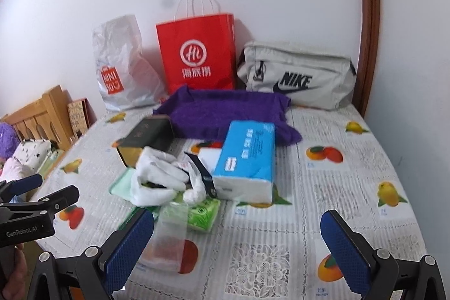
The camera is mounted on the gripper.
grip width for the blue tissue box: 9 cm
est. distance the grey Nike bag at (316, 80) to the Miniso bag at (129, 82): 57 cm
which nearer the blue tissue box or the red paper bag at (197, 46): The blue tissue box
